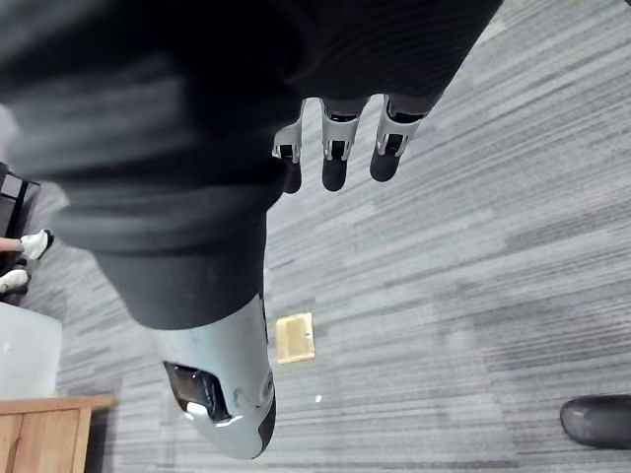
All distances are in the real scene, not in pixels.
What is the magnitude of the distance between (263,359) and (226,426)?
17 millimetres

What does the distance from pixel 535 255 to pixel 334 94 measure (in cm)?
61.5

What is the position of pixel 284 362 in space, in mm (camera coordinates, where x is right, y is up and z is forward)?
(-57, -290, 761)

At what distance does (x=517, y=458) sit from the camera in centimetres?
47.6

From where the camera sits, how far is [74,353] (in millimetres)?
1453

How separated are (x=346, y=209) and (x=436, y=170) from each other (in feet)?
0.756

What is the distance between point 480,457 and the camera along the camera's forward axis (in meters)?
0.502

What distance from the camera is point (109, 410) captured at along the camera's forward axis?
3.776 ft

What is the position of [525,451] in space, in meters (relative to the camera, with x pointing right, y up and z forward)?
(0.350, -0.325, 0.472)

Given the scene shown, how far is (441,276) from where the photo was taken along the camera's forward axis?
613 millimetres

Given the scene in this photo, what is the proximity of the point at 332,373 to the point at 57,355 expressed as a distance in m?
1.529

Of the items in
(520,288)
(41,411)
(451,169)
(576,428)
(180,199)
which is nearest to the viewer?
(180,199)

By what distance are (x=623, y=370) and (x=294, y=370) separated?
1.976 ft

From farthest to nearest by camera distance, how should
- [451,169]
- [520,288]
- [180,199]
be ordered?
1. [451,169]
2. [520,288]
3. [180,199]

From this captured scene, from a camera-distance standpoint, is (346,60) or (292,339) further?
(292,339)

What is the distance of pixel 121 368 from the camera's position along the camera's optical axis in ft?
3.873

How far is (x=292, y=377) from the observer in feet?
2.424

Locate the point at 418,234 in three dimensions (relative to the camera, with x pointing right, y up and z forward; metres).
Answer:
(0.248, 0.032, 0.662)

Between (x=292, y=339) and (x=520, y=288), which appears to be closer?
(x=520, y=288)

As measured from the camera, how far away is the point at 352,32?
54mm

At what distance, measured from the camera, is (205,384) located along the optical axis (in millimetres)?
62

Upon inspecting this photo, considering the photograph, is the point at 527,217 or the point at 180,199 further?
the point at 527,217
